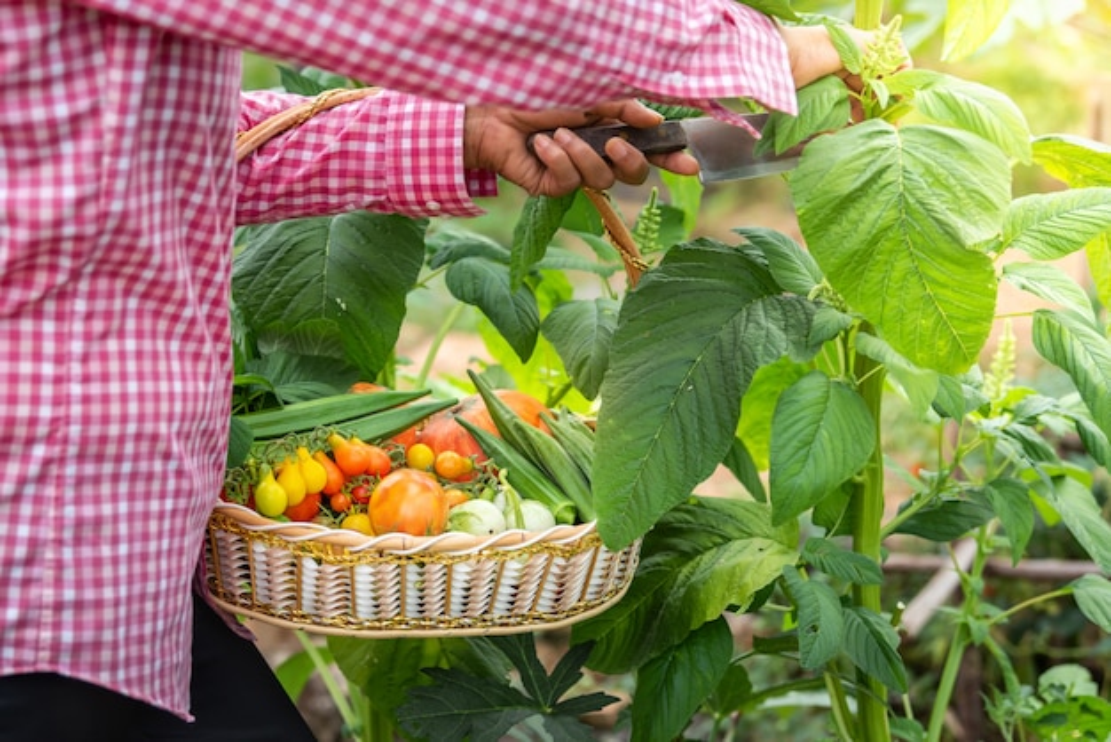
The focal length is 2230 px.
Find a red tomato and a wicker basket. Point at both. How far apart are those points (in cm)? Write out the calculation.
Red tomato: pixel (409, 505), depth ≈ 182.4 cm
Wicker basket: pixel (407, 563), depth ≈ 178.1 cm
Gap across the image ≈ 4.4 cm
Depth gap = 182.4 - 178.1 = 4.3 cm
Distance = √(gap across the image² + depth gap²) = √(4.4² + 4.3²) = 6.2 cm
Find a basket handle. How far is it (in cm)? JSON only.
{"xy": [357, 94], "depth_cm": 190.9}
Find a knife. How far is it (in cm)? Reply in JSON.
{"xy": [701, 142], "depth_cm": 184.9}
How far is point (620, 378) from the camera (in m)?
1.867
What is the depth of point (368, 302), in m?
2.106
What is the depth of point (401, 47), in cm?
152.0
